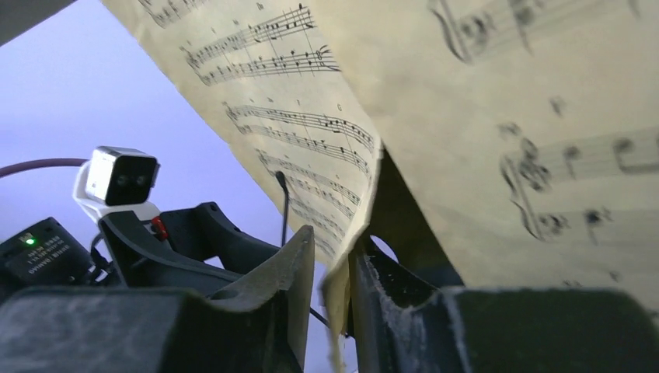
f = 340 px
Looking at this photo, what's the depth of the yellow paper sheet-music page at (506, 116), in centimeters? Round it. 6 cm
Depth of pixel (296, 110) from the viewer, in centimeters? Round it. 17 cm
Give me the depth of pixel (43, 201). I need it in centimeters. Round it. 63 cm
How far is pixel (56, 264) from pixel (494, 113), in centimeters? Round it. 32 cm
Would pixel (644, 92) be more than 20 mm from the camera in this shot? Yes
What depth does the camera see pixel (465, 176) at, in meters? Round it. 0.07 m
